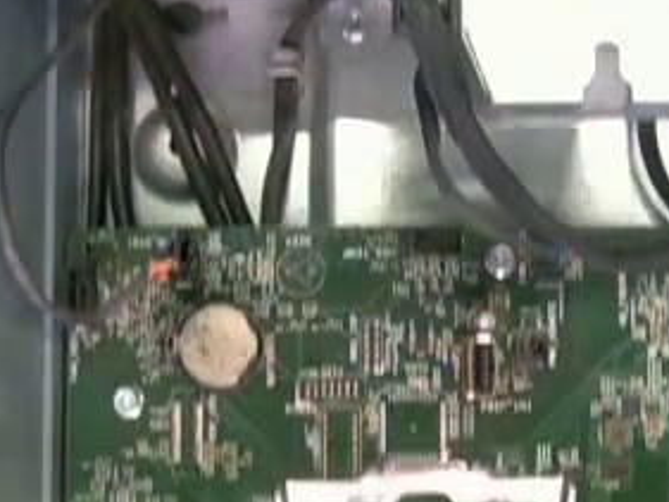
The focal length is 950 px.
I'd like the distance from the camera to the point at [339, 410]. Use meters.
0.237 meters.
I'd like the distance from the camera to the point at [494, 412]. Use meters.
0.235 meters.
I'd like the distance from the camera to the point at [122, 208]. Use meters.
0.259 meters.
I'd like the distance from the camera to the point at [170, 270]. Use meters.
0.224 meters.
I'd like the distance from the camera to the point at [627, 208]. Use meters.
0.252 meters.
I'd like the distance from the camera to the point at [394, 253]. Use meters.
0.241 meters.
